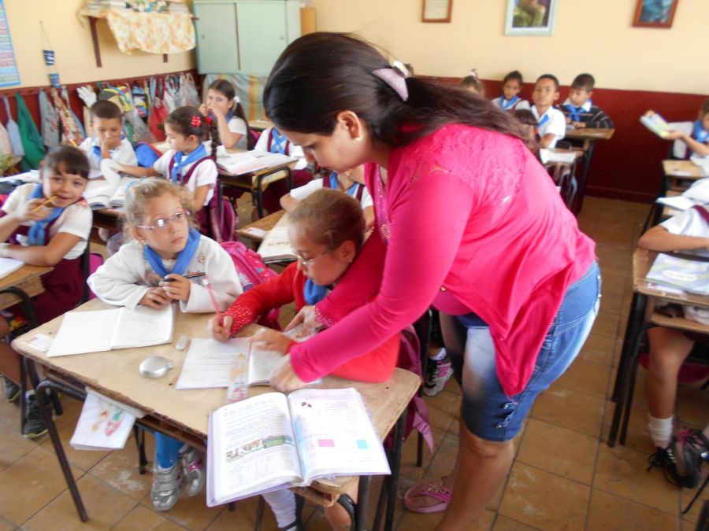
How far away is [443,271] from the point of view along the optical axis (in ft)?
2.68

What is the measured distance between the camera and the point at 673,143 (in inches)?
159

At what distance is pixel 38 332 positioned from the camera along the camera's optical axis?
131cm

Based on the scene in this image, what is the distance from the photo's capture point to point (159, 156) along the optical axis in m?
3.12

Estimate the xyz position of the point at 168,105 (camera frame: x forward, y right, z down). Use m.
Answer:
(5.73, -2.19, -1.90)

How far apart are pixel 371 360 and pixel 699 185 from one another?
1800mm

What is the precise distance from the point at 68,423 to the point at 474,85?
324 cm

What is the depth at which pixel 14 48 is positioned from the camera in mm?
4188

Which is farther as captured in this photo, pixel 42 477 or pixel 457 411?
pixel 457 411

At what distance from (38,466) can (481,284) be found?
1.83 m

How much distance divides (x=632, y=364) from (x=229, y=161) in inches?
99.3

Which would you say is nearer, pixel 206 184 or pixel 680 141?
pixel 206 184

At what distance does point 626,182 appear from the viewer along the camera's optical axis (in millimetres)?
4969

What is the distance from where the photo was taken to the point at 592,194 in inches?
203

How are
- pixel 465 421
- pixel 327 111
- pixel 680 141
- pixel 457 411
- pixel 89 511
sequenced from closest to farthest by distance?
pixel 327 111
pixel 465 421
pixel 89 511
pixel 457 411
pixel 680 141

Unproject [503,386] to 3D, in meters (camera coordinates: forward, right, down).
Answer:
(1.10, 0.34, 0.27)

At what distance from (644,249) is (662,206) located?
6.05ft

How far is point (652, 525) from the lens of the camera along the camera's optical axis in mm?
1627

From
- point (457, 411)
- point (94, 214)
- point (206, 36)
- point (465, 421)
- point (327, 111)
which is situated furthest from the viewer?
point (206, 36)

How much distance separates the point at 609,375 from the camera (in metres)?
2.39

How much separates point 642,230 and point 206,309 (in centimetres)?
402

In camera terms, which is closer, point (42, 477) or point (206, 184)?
point (42, 477)

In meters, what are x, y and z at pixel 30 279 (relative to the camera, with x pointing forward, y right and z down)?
(1.75, -1.17, 0.05)
